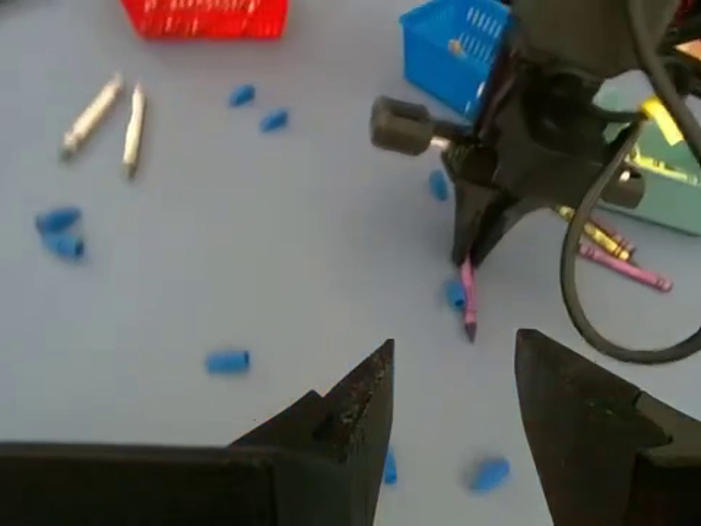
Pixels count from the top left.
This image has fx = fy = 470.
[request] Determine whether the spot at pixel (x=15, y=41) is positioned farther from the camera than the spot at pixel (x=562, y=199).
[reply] Yes
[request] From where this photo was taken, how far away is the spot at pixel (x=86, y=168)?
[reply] 35.4 cm
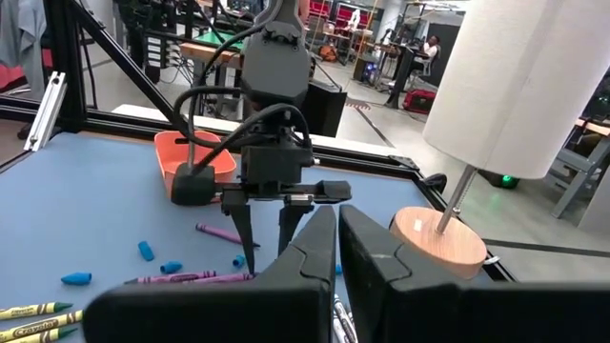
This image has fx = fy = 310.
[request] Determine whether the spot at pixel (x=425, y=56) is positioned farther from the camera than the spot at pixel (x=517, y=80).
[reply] Yes
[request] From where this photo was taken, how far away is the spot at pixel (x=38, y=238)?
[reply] 35.0 cm
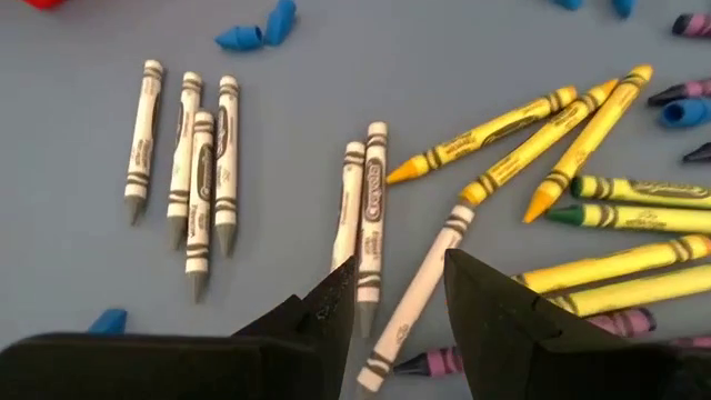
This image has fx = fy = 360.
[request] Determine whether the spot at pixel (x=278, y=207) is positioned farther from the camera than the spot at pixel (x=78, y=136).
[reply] No
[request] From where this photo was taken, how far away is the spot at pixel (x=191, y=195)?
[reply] 15.7 cm
